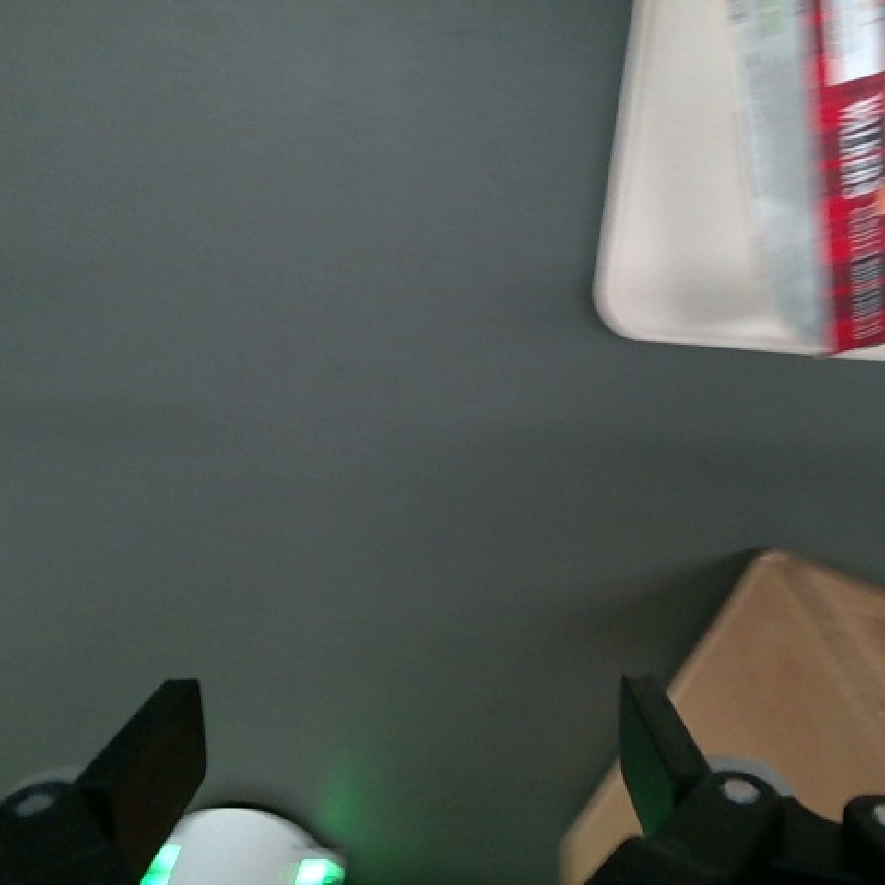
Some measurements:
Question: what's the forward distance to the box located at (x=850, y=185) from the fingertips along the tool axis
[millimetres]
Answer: Still 148 millimetres.

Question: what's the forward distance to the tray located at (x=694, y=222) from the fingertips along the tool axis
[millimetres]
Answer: Still 302 millimetres.

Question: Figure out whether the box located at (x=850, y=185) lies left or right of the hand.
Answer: Hmm, right.

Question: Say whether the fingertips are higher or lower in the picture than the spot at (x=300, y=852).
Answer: In the picture, the fingertips appear higher than the spot at (x=300, y=852).

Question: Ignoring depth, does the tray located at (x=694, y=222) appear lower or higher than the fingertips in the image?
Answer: The tray located at (x=694, y=222) is higher in the image.

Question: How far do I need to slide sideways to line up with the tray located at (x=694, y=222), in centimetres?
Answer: Should be 15.8 centimetres to the right.

